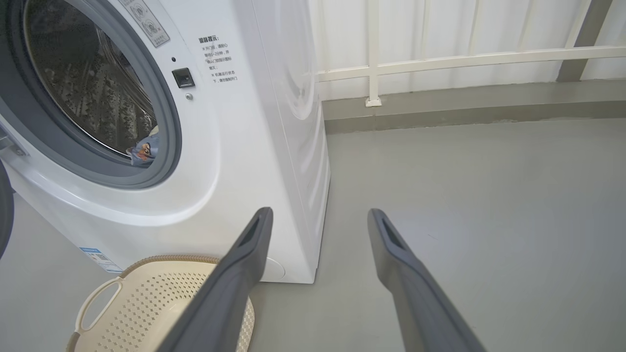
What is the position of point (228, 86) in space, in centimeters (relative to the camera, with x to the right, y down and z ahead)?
(-9.5, -9.9, 26.2)

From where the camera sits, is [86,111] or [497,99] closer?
[86,111]

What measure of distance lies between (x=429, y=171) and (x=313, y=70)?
18.80 inches

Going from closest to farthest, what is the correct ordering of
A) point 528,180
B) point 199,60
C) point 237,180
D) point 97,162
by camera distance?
1. point 199,60
2. point 237,180
3. point 97,162
4. point 528,180

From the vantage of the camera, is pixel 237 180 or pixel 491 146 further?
pixel 491 146

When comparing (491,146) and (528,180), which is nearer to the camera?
(528,180)

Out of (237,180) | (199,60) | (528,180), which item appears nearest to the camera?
(199,60)

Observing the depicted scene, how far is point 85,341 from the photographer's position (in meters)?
0.377

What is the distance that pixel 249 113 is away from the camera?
0.278 metres

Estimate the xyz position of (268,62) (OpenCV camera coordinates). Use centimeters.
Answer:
(-5.6, -14.0, 29.3)

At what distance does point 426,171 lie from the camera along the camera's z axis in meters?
0.752

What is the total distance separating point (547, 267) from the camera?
0.441 m

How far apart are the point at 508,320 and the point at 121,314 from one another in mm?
707

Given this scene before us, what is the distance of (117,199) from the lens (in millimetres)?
435

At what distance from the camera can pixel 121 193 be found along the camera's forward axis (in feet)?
1.399

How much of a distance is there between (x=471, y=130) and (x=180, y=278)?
3.507ft

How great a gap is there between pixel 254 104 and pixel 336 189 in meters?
0.515

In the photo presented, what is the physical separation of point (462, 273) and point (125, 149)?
702mm

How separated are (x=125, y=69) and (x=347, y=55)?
759 millimetres

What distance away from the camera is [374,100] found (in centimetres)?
99.7

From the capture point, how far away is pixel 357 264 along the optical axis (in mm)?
525

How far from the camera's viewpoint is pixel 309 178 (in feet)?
1.585

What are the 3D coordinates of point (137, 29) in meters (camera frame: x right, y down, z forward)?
(-0.196, -0.162, 0.253)
